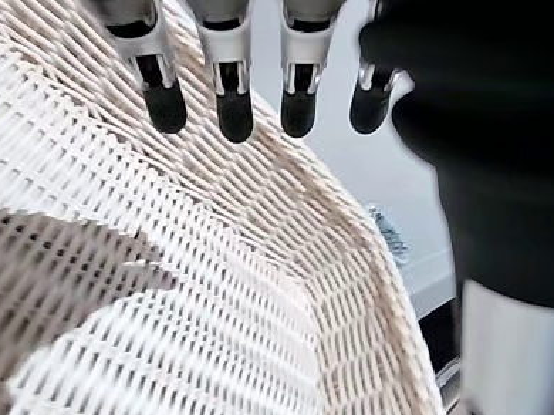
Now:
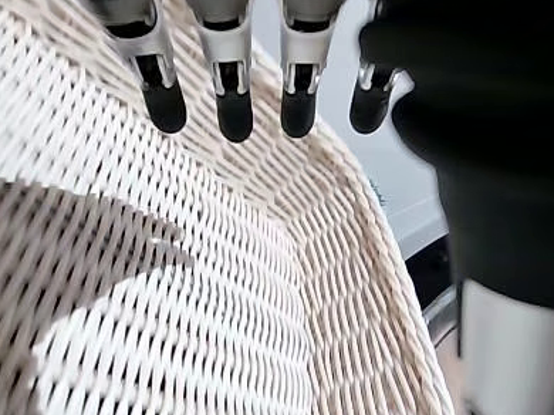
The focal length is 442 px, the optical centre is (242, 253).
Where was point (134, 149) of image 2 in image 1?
[127, 184]
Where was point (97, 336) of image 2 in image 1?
[75, 368]
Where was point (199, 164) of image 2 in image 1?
[195, 199]
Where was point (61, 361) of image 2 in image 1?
[35, 391]
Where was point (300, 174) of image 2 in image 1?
[294, 214]
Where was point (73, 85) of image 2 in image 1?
[75, 121]
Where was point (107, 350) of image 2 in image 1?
[84, 383]
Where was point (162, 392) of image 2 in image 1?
out of view
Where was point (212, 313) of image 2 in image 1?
[195, 348]
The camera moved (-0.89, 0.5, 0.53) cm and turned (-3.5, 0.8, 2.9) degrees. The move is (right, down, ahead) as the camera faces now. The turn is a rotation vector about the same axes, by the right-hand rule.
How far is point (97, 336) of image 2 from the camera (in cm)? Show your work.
In image 1: (75, 368)
Lens distortion: small
With the camera's turn undone = (75, 368) rotated by (3.5, -0.8, -2.9) degrees = (76, 348)
Parallax in x = 76 - 97 = -21 px
Pixels from centre = 76 - 242 = -166 px
Depth = (focal length * move right - pixels from centre * move ahead) / parallax = (442 * (-0.89) - (-166) * 0.53) / (-21) = (-393.38 - (-87.98)) / (-21) = -305.4 / (-21) = 14.5 cm
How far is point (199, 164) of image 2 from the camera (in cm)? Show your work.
In image 1: (195, 199)
Lens distortion: small
With the camera's turn undone = (195, 199) rotated by (3.5, -0.8, -2.9) degrees = (185, 174)
Parallax in x = 185 - 199 = -14 px
Pixels from centre = 185 - 242 = -57 px
Depth = (focal length * move right - pixels from centre * move ahead) / parallax = (442 * (-0.89) - (-57) * 0.53) / (-14) = (-393.38 - (-30.21)) / (-14) = -363.17 / (-14) = 25.9 cm
